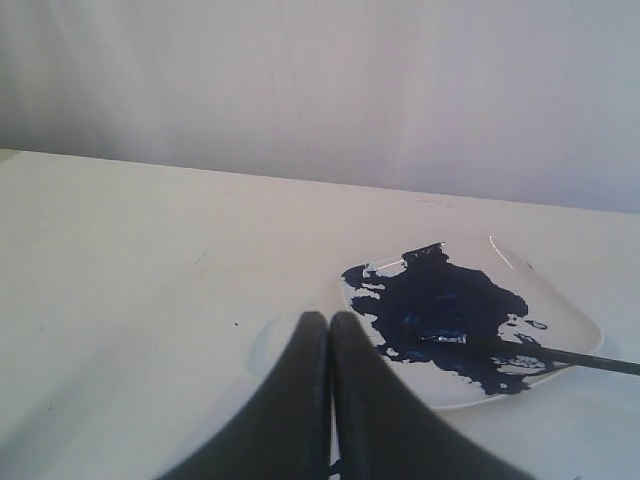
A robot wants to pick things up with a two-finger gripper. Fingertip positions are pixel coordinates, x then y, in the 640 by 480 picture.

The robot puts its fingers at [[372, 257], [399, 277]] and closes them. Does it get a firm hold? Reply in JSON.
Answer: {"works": true}

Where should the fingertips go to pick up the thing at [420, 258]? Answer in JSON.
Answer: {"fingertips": [[365, 261], [399, 274]]}

